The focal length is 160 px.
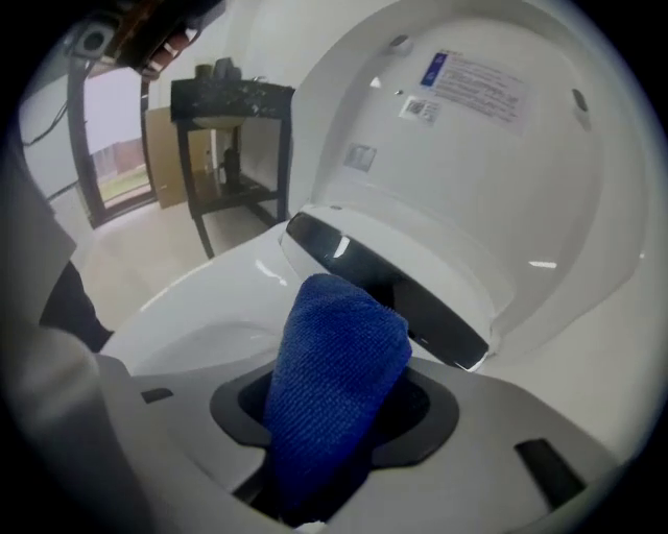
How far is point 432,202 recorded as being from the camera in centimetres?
18.5

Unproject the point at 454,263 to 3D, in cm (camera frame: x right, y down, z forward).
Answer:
(16.1, -0.4, 18.4)

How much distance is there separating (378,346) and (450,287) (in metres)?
0.160

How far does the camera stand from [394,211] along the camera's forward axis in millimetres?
220

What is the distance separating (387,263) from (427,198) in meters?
0.110

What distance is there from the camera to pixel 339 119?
0.677 ft

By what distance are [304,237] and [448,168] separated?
0.210 m

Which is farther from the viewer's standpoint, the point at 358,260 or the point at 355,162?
the point at 355,162

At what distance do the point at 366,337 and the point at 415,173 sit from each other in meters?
0.221

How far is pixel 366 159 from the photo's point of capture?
0.714 feet

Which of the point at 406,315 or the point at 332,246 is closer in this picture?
the point at 406,315

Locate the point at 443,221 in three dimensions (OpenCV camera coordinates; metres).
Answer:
(0.145, -0.060, 0.183)

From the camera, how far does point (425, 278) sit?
0.556 ft

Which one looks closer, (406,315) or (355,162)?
(406,315)

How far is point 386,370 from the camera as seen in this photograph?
0.061m

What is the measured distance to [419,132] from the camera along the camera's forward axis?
15.7 centimetres

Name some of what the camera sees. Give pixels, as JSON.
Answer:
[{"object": "seat", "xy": [225, 301]}, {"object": "blue cloth", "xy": [334, 391]}]

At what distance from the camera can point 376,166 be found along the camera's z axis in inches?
8.40
